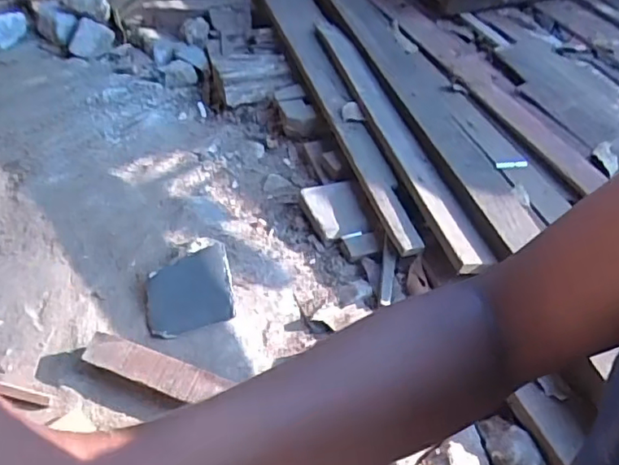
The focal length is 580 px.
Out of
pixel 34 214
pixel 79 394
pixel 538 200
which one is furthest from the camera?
pixel 34 214

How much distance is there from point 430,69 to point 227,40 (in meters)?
0.460

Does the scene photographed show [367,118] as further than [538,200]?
Yes

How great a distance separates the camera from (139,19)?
140.1 centimetres

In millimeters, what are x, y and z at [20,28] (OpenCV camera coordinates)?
(-666, -472, 1387)

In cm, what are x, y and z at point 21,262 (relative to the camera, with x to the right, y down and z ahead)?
(-43.1, 4.6, 89.4)

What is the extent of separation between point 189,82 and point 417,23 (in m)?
0.504

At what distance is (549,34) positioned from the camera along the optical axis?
124.4cm

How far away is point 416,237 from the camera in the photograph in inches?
31.17

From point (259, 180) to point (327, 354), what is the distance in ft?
2.509

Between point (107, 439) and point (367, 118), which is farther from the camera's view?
point (367, 118)

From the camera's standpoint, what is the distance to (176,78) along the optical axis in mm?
1266

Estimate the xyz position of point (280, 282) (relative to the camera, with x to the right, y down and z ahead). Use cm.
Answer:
(-4.1, 7.1, 82.3)

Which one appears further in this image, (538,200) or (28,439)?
(538,200)

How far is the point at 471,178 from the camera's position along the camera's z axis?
2.763 feet

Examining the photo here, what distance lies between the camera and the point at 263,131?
110.6 cm

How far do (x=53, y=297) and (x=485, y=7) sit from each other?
1016 mm

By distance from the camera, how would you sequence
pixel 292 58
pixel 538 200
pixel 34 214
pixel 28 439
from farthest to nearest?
pixel 292 58 → pixel 34 214 → pixel 538 200 → pixel 28 439

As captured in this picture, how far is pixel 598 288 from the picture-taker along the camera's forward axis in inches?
10.68

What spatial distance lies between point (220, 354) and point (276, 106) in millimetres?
553

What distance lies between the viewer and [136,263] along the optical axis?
0.861m

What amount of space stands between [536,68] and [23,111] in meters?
0.995

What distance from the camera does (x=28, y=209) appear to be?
38.29 inches
